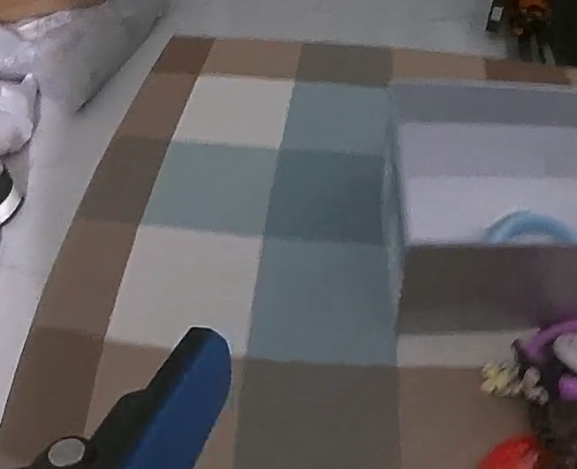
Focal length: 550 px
Length of the straight line joining the surface at (198, 391) and the surface at (290, 231)?
[A] 25.8cm
[B] 39.4cm
[C] 16.9cm
=> C
How far does the camera sit from the surface at (198, 391)?
[A] 35.6cm
[B] 67.7cm
[C] 18.8cm
[D] 9.9cm
=> D
The surface at (290, 231) is how far from the camera?
[A] 56.6cm
[B] 26.4cm
[C] 12.3cm
[D] 121.1cm
=> B
How much further from the camera does the surface at (497, 70) appear to be than the surface at (572, 237)?
[A] 4.9cm
[B] 21.5cm
[C] 10.3cm
[D] 44.8cm
=> C
Give me the depth of the surface at (432, 185).
[A] 15.1cm
[B] 49.7cm
[C] 27.4cm
[D] 8.3cm
=> C
What's the depth to the surface at (508, 28)?
[A] 393.0cm
[B] 108.8cm
[C] 206.8cm
=> B
What distance is the surface at (319, 72) from the camera at?
[A] 58.2cm
[B] 20.2cm
[C] 34.3cm
=> C
